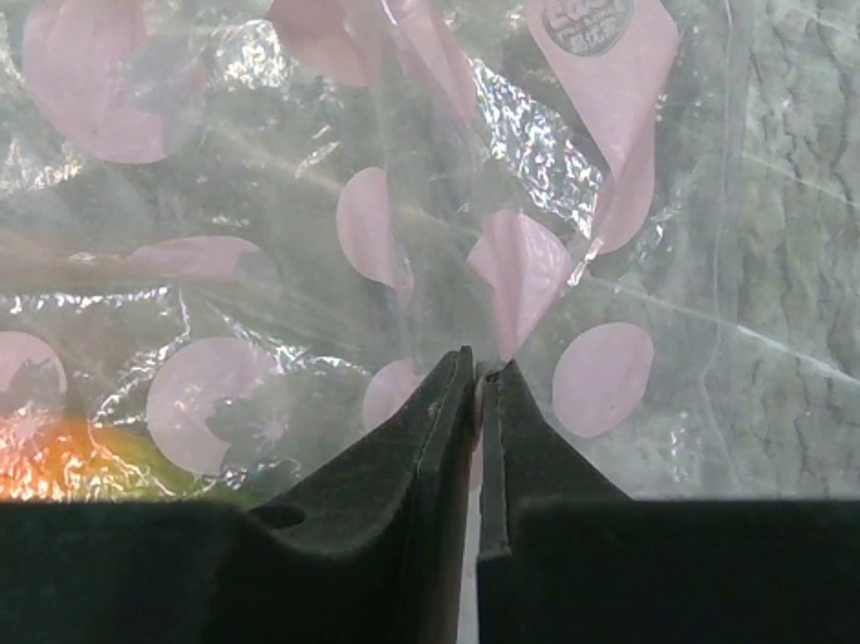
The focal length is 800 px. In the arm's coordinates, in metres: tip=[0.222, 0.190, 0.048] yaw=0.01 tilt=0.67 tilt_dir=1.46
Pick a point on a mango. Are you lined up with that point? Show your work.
Mango: at (30, 463)
Where the gripper would land if lowered straight down: (468, 322)
Gap right in the image ≈ -0.091 m
Gap up in the image ≈ -0.022 m
Image right, in the arm's axes = (cos(yaw), sin(yaw)) = (cos(0.01), sin(0.01)) = (1.000, 0.010)
Image up, in the arm's axes = (-sin(yaw), cos(yaw)) = (-0.010, 1.000)
Move = gap right × image right + gap up × image up = -0.091 × (1.000, 0.010) + (-0.022) × (-0.010, 1.000) = (-0.091, -0.023) m
New position = tip + move = (0.222, 0.190) + (-0.091, -0.023) = (0.131, 0.167) m
Distance to move = √((-0.091)² + (-0.023)²) = 0.094 m
Lined up (within 0.02 m)? 0.094 ≥ 0.02, so no
